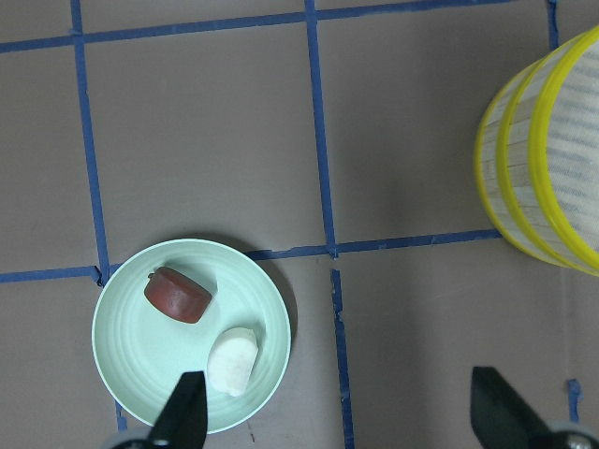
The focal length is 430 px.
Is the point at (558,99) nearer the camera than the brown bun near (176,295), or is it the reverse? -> the point at (558,99)
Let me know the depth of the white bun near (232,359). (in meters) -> 0.420 m
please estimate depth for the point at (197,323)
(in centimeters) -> 45.6 cm
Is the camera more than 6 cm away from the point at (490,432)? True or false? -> true
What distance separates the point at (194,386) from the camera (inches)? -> 5.3 in
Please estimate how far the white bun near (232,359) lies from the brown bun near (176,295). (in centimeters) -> 8.3 cm
